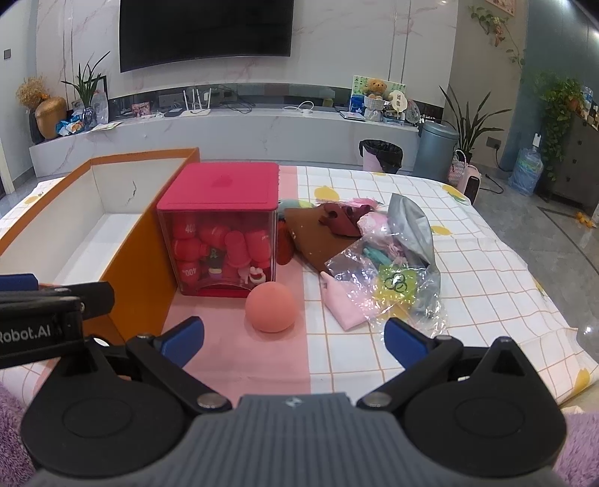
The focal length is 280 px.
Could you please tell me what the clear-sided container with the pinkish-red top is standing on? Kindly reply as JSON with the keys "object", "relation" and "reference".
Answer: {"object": "clear-sided container with pinkish-red top", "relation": "on", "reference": "tablecloth"}
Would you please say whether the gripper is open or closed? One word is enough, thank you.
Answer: Open
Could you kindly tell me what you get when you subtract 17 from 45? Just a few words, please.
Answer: It is 28.
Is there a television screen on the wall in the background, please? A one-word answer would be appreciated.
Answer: Yes
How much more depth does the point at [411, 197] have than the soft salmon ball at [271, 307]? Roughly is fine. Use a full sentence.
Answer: In this image, the point at [411, 197] is behind the soft salmon ball at [271, 307] by roughly 274 mm.
